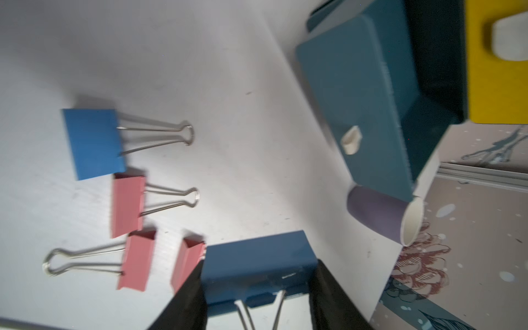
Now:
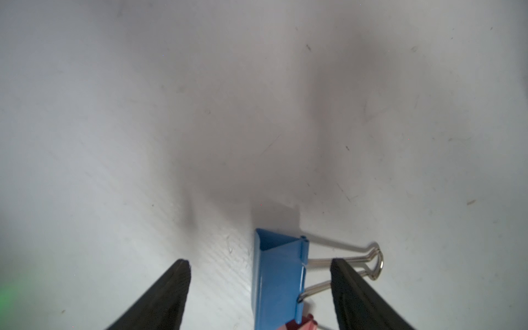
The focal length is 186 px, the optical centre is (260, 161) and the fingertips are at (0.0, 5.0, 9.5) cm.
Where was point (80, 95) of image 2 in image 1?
out of view
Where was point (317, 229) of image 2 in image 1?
[134, 111]
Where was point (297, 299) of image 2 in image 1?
[119, 154]
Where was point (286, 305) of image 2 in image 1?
[107, 158]
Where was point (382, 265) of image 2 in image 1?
[195, 136]
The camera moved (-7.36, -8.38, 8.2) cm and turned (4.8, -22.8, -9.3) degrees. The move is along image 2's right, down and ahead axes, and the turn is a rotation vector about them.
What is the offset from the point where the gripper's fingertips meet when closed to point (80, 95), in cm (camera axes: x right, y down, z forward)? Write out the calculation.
Same point in image 1: out of view, so can't triangulate
Depth by eye ≈ 9.8 cm
Right of the camera ≈ -9.5 cm
Down from the camera ≈ -3.2 cm
From the fingertips = (right, down, depth) - fingertips = (-9.5, -3.2, 9.8) - (0.0, 5.0, 9.5) = (-9.5, -8.2, 0.3) cm
If I closed now, would that point be between the fingertips? no
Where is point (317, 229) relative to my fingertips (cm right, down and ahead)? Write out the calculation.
Same point in image 1: (134, 111)
Lens distortion: small
With the camera's turn undone = (134, 111) rotated by (-4.8, 22.8, 9.3) degrees = (230, 123)
Parallax in y = 123 - 229 = -106 px
Pixels from centre = 123 - 161 = -38 px
Depth = (focal length * move down - pixels from centre * move ahead) / parallax = (186 * (-8.38) - (-38) * 8.2) / (-106) = (-1558.68 - (-311.6)) / (-106) = -1247.08 / (-106) = 11.8 cm
Right of the camera ≈ 3.6 cm
Down from the camera ≈ 4.1 cm
From the fingertips = (right, down, depth) - fingertips = (3.6, 4.1, 11.8) - (0.0, 5.0, 9.5) = (3.6, -0.9, 2.3) cm
If I closed now, would that point be between the fingertips? no
